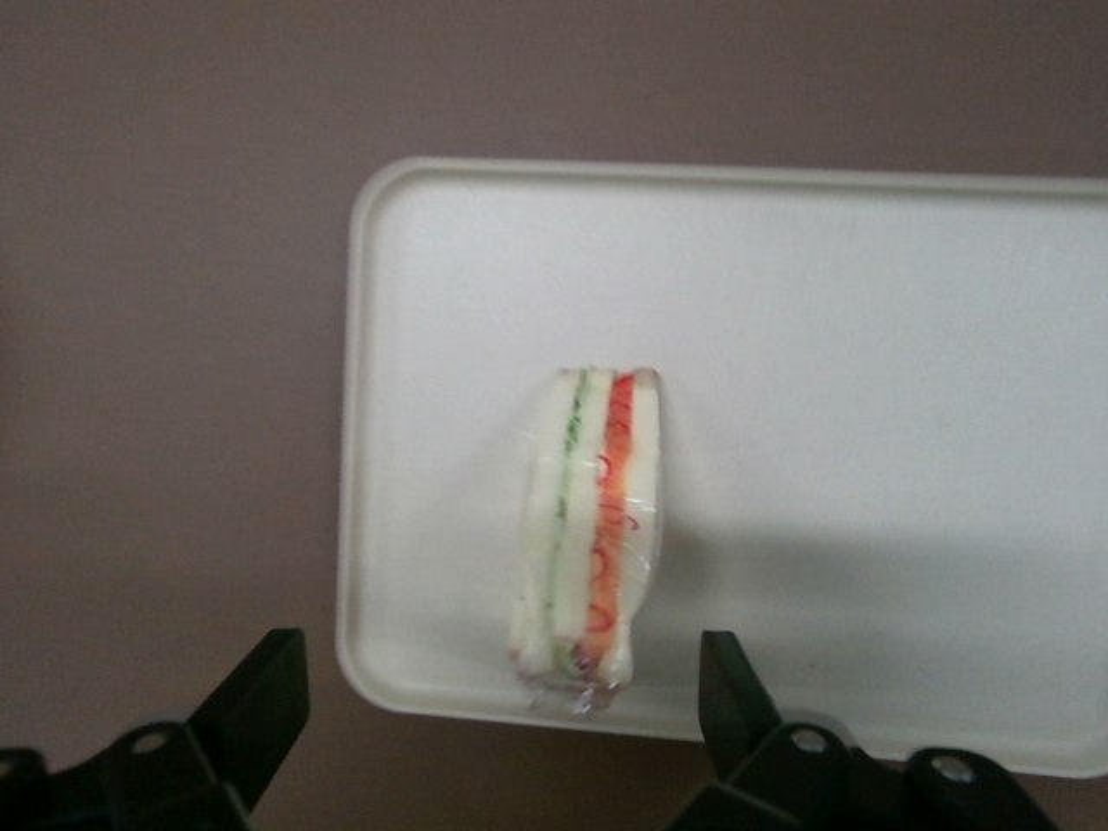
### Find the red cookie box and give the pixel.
no red cookie box in this image

### Before I do anything, I need to know how wide the sandwich is. Report lengths in m.
~0.055 m

### At which pixel can you see the tray, and how far away, in m?
column 864, row 347, 0.306 m

